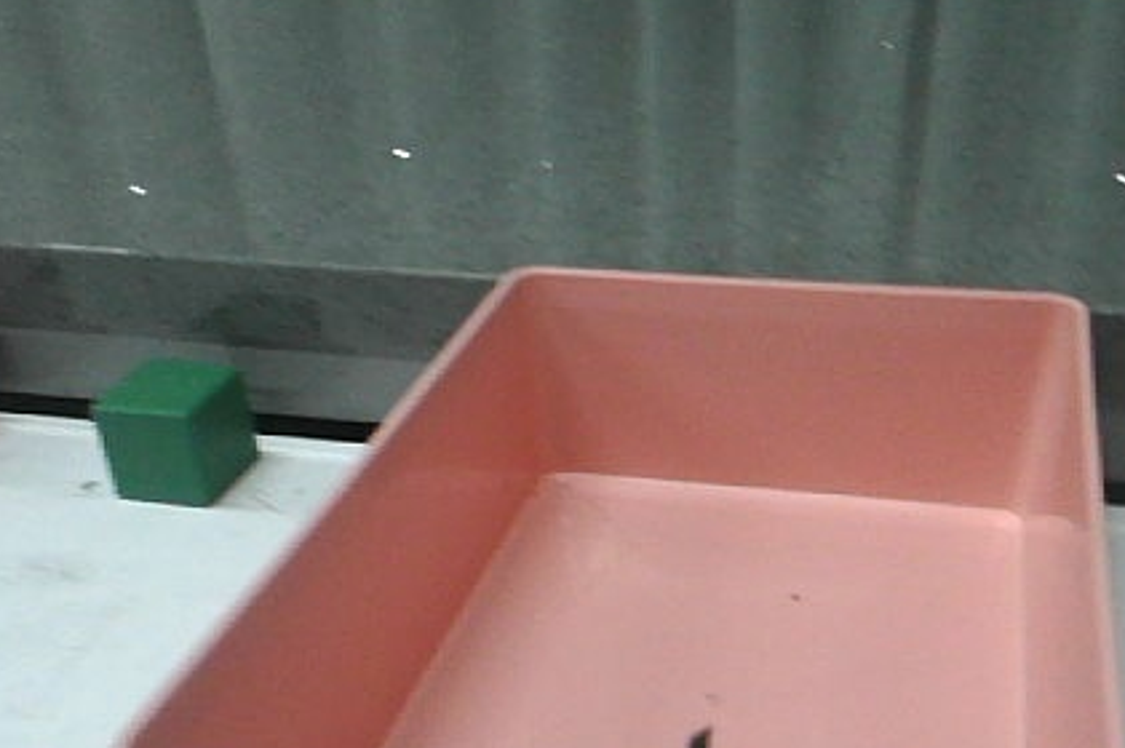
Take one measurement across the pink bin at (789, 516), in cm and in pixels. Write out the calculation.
Actual size ~ 23.9 cm
Edge pixels: (240, 610), (1119, 711)
Apparent size = sqrt((1119 - 240)**2 + (711 - 610)**2) = 885 px
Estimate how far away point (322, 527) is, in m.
0.411
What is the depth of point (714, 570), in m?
0.546
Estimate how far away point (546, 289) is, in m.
0.563
